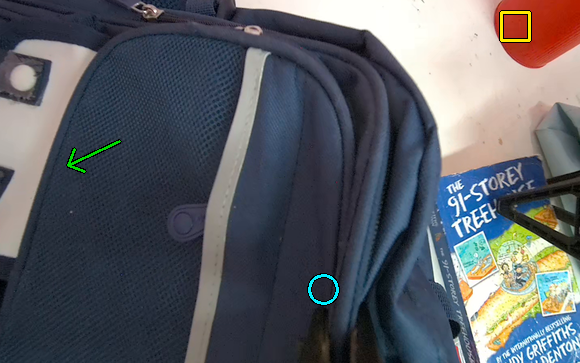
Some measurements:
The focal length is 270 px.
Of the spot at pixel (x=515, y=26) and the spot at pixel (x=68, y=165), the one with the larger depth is the spot at pixel (x=515, y=26).
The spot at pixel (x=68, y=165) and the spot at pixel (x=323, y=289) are 14 cm apart.
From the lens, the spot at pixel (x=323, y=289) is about 11 cm away.
